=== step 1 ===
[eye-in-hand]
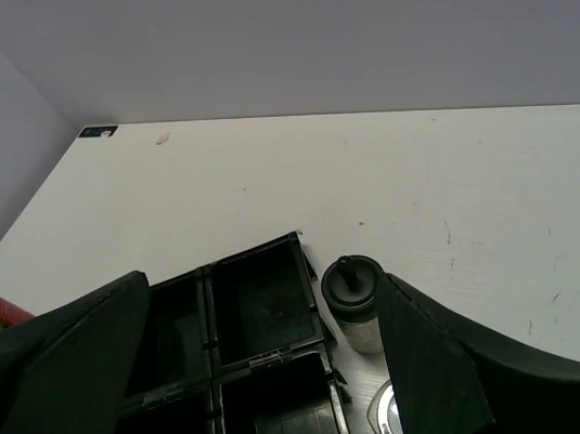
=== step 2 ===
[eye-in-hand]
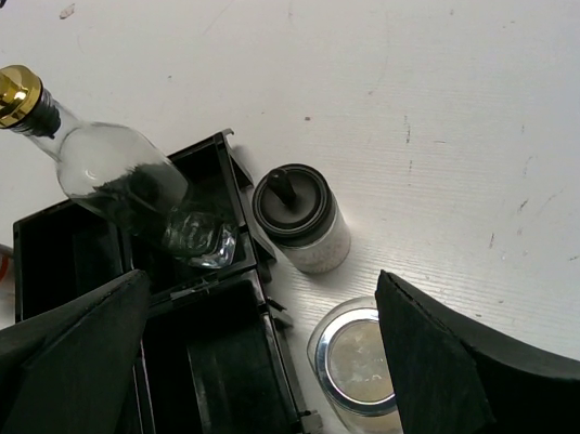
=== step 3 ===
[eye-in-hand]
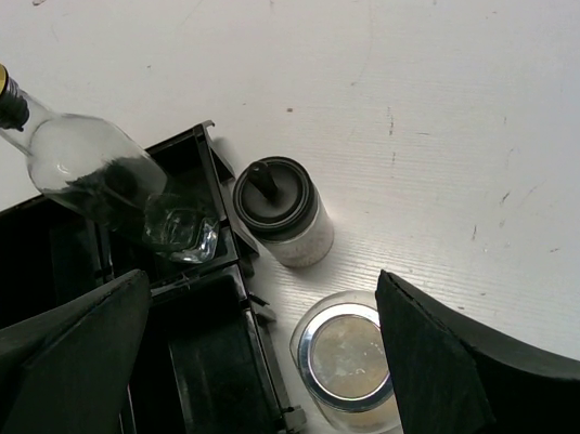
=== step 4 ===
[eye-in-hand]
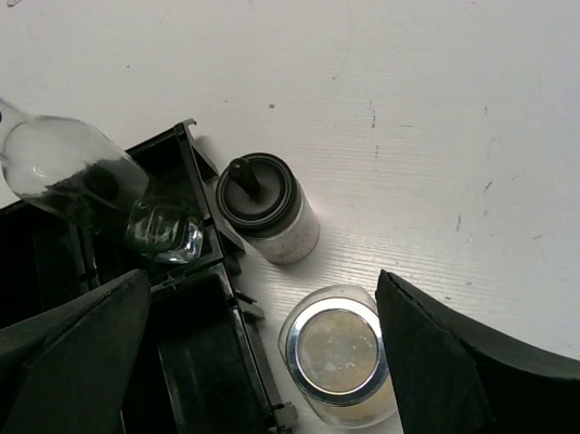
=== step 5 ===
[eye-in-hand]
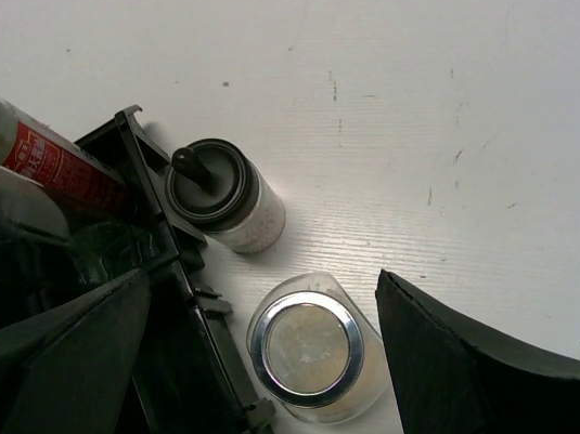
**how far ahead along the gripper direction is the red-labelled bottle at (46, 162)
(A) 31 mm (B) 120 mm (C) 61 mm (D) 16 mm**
B

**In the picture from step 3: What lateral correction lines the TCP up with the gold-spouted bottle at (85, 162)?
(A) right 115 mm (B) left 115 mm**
B

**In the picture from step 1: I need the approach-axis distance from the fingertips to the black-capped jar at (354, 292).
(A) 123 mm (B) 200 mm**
A

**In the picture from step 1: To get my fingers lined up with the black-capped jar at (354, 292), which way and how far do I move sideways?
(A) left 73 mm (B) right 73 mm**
B

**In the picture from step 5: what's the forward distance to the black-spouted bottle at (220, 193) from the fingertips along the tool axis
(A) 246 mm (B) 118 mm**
B

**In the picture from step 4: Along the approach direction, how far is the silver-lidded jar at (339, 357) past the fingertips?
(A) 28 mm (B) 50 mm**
A

